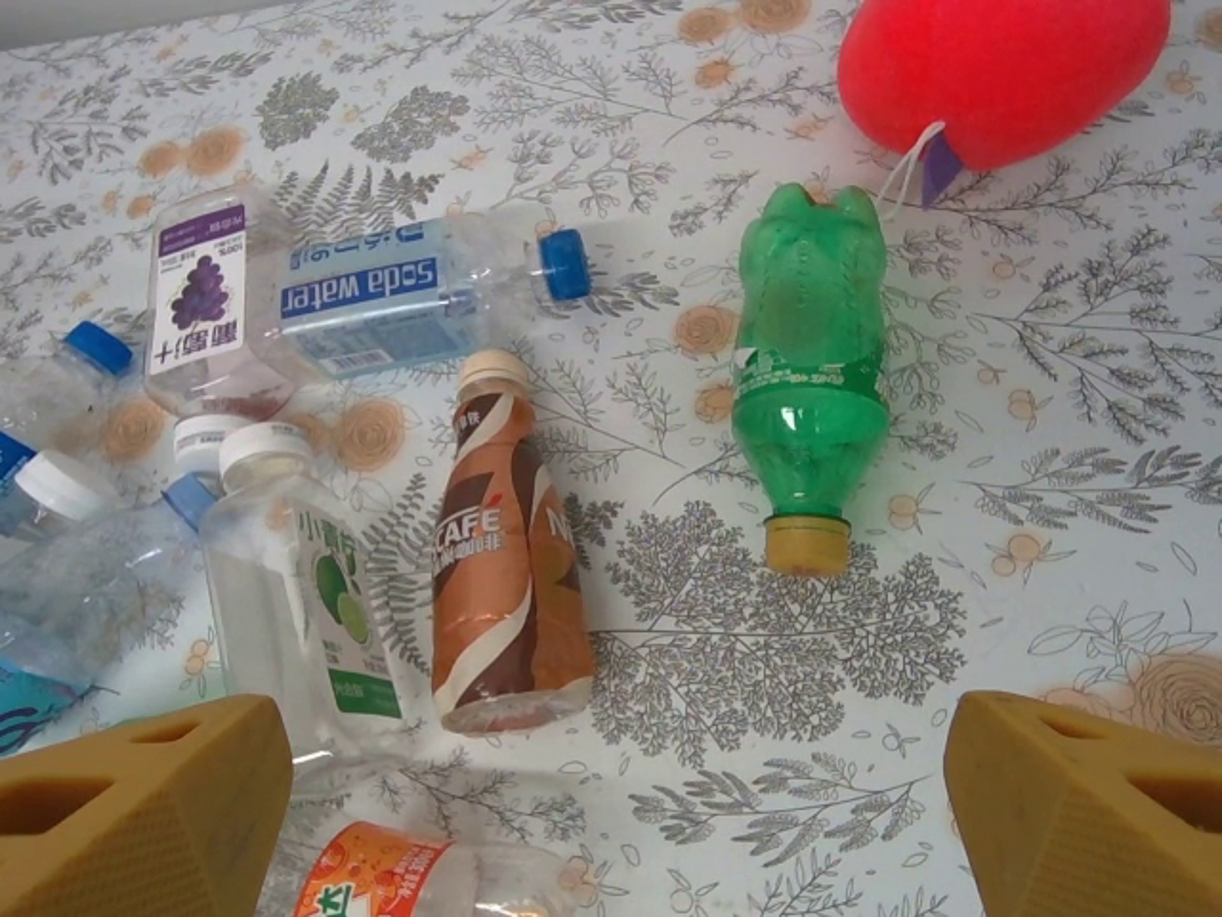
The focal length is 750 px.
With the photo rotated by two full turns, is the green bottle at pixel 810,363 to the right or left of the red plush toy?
left

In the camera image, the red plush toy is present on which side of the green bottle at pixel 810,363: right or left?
right

